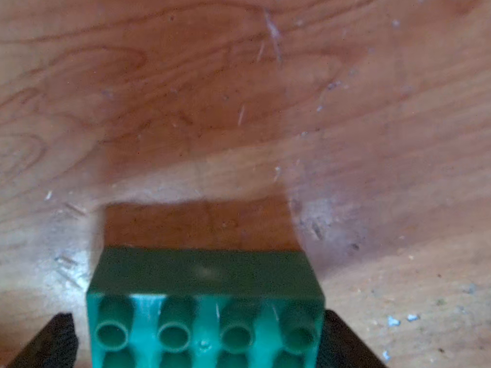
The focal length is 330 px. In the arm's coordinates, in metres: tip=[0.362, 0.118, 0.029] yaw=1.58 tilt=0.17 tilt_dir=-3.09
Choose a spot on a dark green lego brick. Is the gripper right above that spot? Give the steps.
Dark green lego brick: at (206, 344)
Where the gripper would land: (199, 331)
Error right in the picture ≈ 0.002 m
Error up in the picture ≈ 0.000 m
Picture right, in the arm's axes = (cos(yaw), sin(yaw)) = (cos(1.58), sin(1.58)) = (-0.009, 1.000)
Picture up, in the arm's axes = (-sin(yaw), cos(yaw)) = (-1.000, -0.009)
Move = error right * picture right + error up * picture up = 0.002 * (-0.009, 1.000) + 0.000 * (-1.000, -0.009) = (0.000, 0.002) m
Target = tip + move = (0.362, 0.118) + (0.000, 0.002) = (0.362, 0.120) m
Length of the move = sqrt(0.000^2 + 0.002^2) = 0.002 m
Lined up (within 0.02 m)? 0.002 < 0.02, so yes
